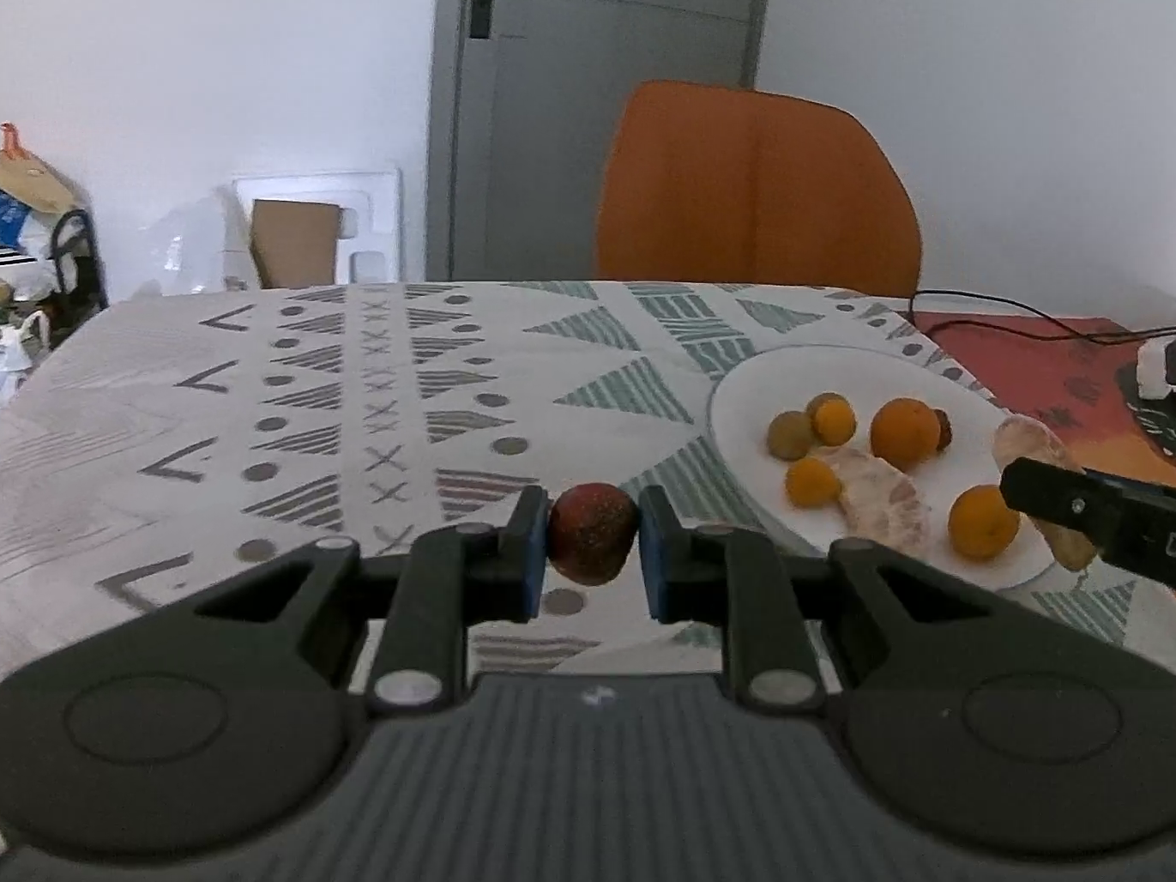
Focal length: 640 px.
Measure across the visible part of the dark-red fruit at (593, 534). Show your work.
Physical size ≈ 2.3 cm
Edge pixels: (593, 483), (593, 585)
Apparent size = 585 − 483 = 102 px
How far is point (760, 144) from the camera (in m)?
0.819
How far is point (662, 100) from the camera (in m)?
0.751
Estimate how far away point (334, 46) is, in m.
1.388
